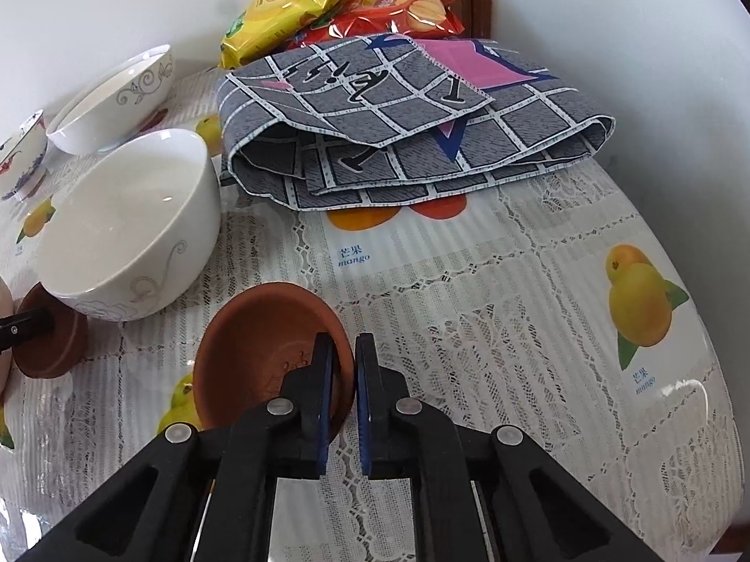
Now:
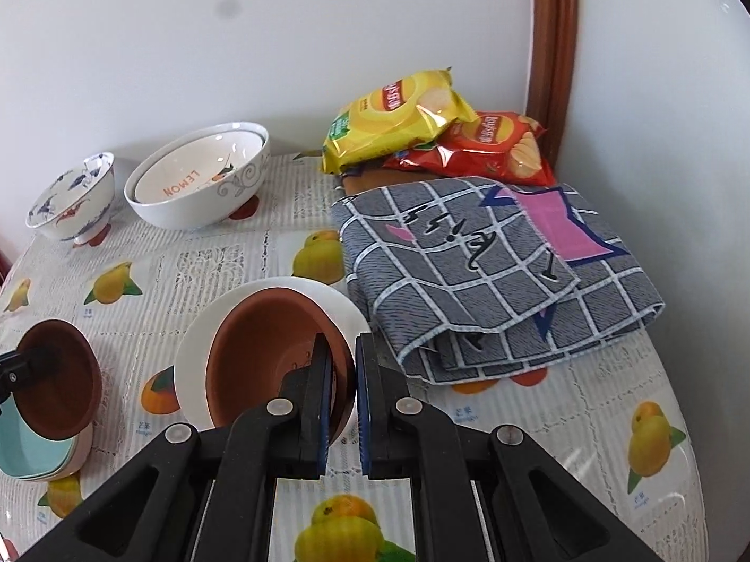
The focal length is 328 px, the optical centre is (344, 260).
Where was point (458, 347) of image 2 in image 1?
[330, 170]
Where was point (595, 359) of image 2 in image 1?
[536, 191]
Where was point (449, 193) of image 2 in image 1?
[333, 46]
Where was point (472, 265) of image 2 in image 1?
[355, 98]
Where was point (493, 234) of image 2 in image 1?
[383, 72]
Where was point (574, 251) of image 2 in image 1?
[488, 80]
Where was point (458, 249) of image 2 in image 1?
[340, 89]
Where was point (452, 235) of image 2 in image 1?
[333, 77]
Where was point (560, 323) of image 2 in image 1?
[474, 143]
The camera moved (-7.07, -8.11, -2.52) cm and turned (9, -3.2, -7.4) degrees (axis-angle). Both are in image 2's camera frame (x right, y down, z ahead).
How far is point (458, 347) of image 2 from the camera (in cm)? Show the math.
Same point in image 1: (330, 170)
Lens distortion: too large to triangulate
Estimated depth ≈ 20.9 cm
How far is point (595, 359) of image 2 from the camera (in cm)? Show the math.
Same point in image 1: (536, 191)
Lens distortion: too large to triangulate
Estimated depth ≈ 20.2 cm
